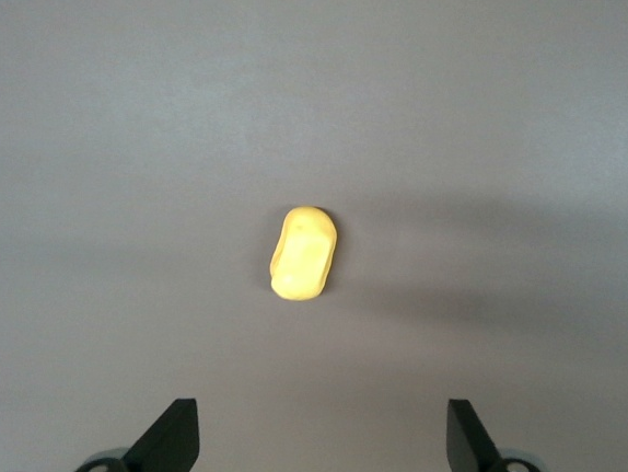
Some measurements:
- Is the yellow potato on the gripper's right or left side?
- left
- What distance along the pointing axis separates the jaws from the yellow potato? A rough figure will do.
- ~0.22 meters
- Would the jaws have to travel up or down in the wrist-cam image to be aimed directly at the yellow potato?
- up
